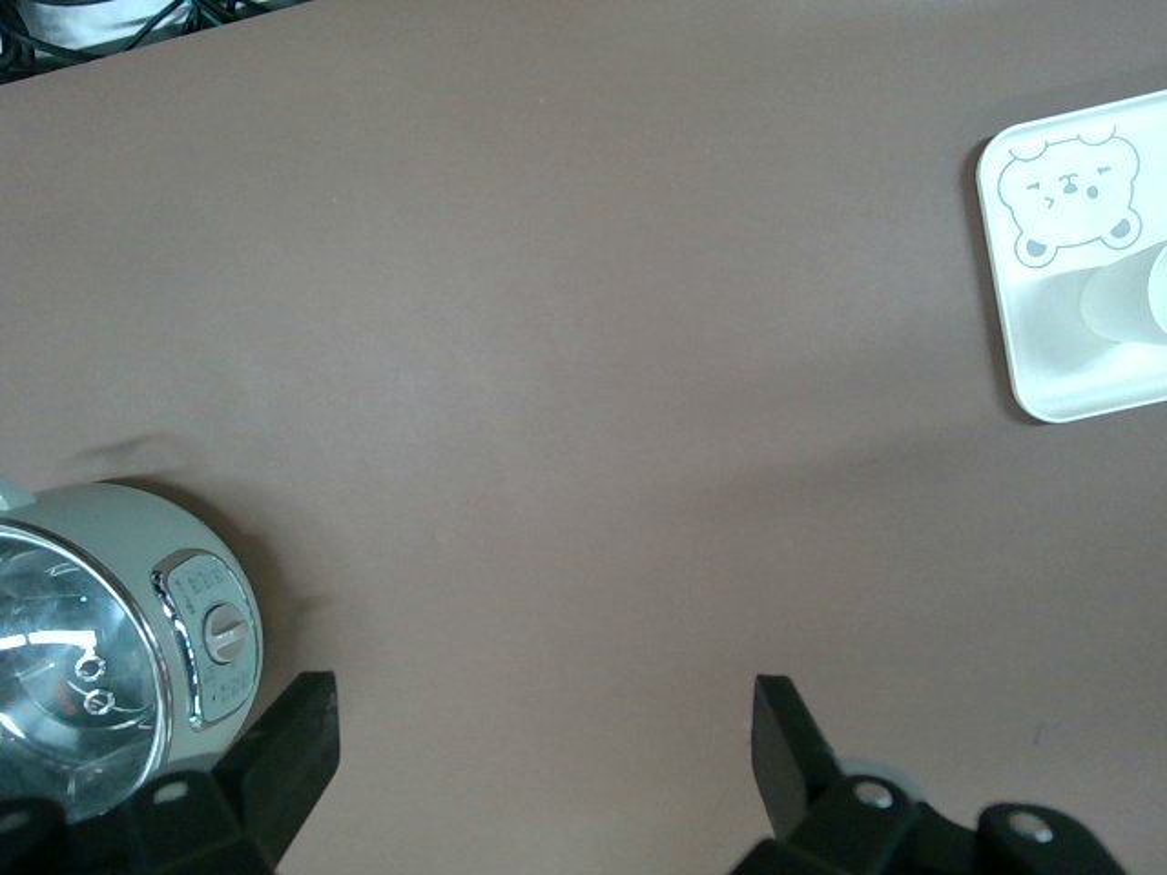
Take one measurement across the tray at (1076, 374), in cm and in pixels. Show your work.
True size ≈ 22.5 cm
Edge pixels: (1071, 113), (1071, 420)
Size in the image = 420 - 113 = 307 px
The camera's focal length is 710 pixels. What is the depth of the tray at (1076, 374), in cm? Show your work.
Distance = focal length · true size / size in the image = 710 · 22.5 / 307 = 52.0 cm
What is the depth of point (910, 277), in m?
0.531
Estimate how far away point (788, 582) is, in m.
0.554
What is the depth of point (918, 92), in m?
0.519
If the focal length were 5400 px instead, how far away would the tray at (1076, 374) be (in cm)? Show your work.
Distance = focal length · true size / size in the image = 5400 · 22.5 / 307 = 395.8 cm
